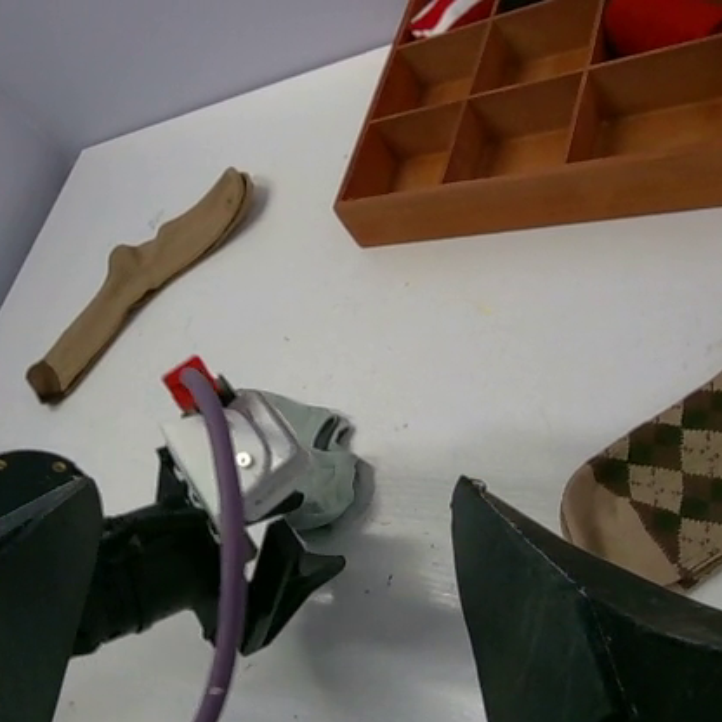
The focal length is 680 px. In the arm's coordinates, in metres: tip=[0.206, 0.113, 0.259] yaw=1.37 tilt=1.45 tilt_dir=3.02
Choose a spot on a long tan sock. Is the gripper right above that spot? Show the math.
Long tan sock: pixel (696, 481)
Where the gripper would land: (578, 682)
Offset right in the picture ≈ 0.076 m
Offset up in the picture ≈ 0.085 m
Picture right, in the arm's axes = (cos(yaw), sin(yaw)) = (cos(1.37), sin(1.37)) = (0.199, 0.980)
Picture up, in the arm's axes = (-sin(yaw), cos(yaw)) = (-0.980, 0.199)
Move = offset right * picture right + offset up * picture up = 0.076 * (0.199, 0.980) + 0.085 * (-0.980, 0.199) = (-0.068, 0.091) m
Goal = tip + move = (0.206, 0.113) + (-0.068, 0.091) = (0.138, 0.204) m
Length of the move = sqrt((-0.068)^2 + 0.091^2) = 0.114 m
Lined up (within 0.02 m)? 0.114 >= 0.02, so no
